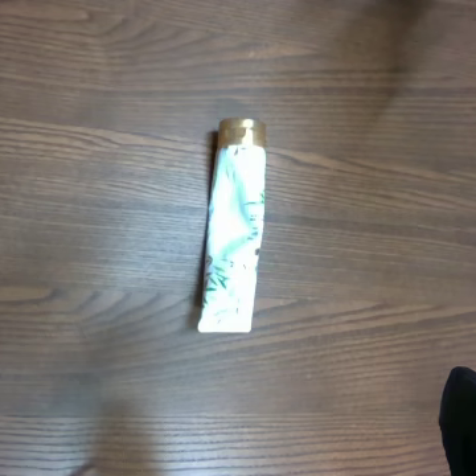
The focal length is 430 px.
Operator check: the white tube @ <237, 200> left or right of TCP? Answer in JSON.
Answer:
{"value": "right"}
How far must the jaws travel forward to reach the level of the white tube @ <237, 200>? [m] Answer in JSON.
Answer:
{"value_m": 0.322}
